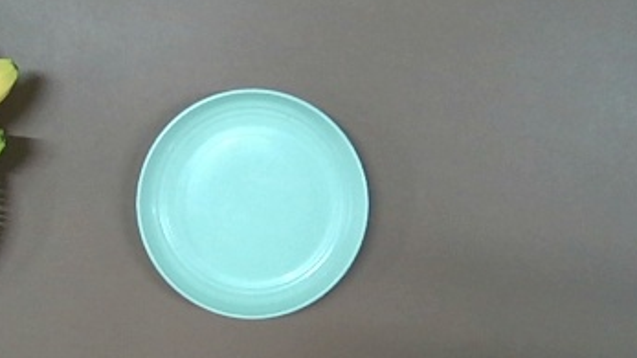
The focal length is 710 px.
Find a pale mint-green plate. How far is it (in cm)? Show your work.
Location: (252, 190)
Edge pixels: (136, 203), (368, 203)
Span in the image = 368 - 136 = 232 px
True span ~ 19.9 cm
Distance = focal length * true span / span in the image = 710 * 19.9 / 232 = 60.9 cm
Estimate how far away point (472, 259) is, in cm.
63.1
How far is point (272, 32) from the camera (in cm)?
61.2
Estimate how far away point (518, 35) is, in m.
0.60
